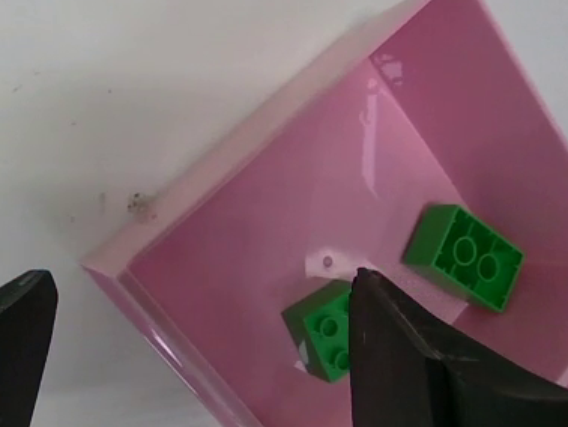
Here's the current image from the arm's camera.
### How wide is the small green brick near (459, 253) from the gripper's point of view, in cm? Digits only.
3.5

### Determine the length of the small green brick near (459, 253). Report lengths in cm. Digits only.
5.3

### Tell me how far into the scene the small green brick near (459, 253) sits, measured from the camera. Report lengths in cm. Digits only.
27.1

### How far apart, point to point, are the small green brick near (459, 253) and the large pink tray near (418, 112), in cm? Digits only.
6.8

